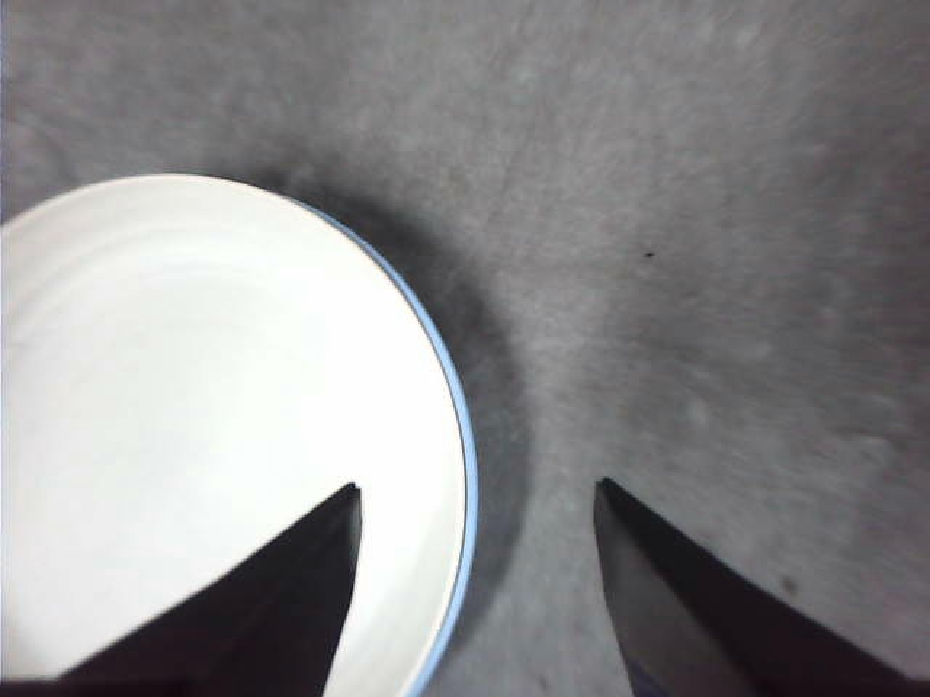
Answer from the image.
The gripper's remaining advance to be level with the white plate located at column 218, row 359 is 10.8 cm.
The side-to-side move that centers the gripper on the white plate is 9.1 cm to the left.
